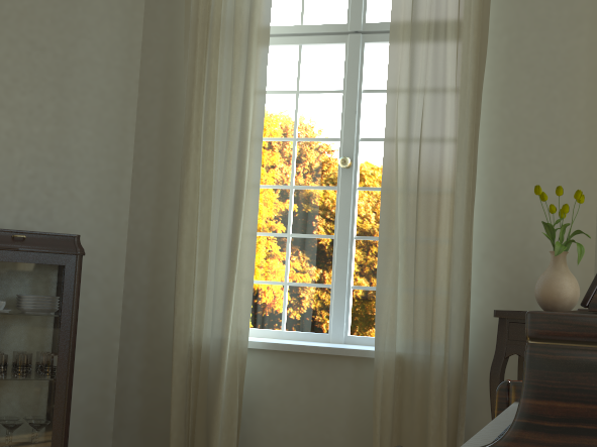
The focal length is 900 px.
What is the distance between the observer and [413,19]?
470 centimetres

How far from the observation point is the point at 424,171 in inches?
181

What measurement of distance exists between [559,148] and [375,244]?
121cm

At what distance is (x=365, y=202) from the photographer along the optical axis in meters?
5.23

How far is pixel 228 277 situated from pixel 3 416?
131 cm

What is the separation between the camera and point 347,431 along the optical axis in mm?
4813

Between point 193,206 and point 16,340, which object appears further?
point 193,206

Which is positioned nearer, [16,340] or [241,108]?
[16,340]

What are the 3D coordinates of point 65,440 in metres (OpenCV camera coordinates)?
(-1.19, 1.11, 4.68)

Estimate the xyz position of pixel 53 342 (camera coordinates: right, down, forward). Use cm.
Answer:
(-125, 61, 466)

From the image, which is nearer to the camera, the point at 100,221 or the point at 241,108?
the point at 241,108

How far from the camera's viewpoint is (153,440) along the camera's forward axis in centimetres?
522

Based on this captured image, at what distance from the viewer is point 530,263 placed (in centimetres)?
455

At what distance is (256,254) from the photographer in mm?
5440

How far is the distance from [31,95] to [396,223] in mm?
2219

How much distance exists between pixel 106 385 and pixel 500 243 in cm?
243

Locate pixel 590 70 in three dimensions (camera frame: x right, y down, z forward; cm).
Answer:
(150, -79, 452)

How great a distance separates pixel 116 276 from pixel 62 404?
0.93m

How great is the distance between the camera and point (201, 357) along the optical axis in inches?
196

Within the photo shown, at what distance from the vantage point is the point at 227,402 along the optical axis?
486 cm

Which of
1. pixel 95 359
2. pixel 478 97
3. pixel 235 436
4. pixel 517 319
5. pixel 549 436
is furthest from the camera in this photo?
pixel 95 359

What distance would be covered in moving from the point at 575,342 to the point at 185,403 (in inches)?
150

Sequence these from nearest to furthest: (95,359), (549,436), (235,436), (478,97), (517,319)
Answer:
(549,436) < (517,319) < (478,97) < (235,436) < (95,359)
